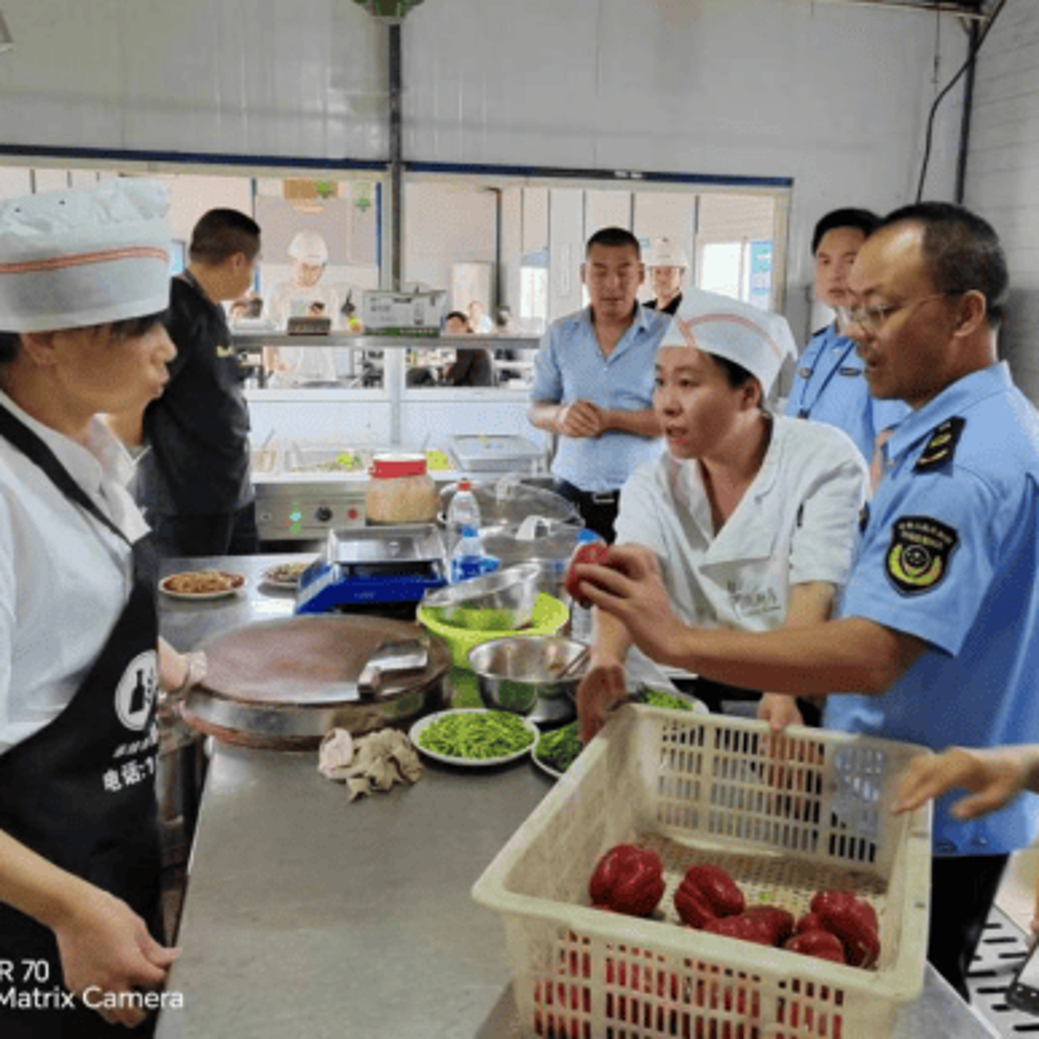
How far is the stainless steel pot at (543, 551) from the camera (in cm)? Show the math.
Opposite edges: (483, 531), (581, 530)
Actual size ≈ 28.6 cm
Apparent size = √((581 − 483)² + (531 − 530)²) = 98 px
Focal length ≈ 1030 px
Depth = focal length × actual size / apparent size = 1030 × 28.6 / 98 = 300.6 cm
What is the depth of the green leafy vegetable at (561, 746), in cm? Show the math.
Opposite edges: (574, 722), (538, 769)
Actual size ≈ 10.1 cm
Apparent size = √((574 − 538)² + (769 − 722)²) = 59 px
Depth = focal length × actual size / apparent size = 1030 × 10.1 / 59 = 176.3 cm
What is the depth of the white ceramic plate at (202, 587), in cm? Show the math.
Opposite edges: (160, 588), (244, 582)
Actual size ≈ 21.8 cm
Apparent size = √((244 − 160)² + (588 − 582)²) = 84 px
Depth = focal length × actual size / apparent size = 1030 × 21.8 / 84 = 267.3 cm
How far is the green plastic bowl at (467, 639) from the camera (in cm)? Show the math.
Opposite edges: (420, 625), (568, 608)
Actual size ≈ 30.2 cm
Apparent size = √((568 − 420)² + (625 − 608)²) = 149 px
Depth = focal length × actual size / apparent size = 1030 × 30.2 / 149 = 208.8 cm
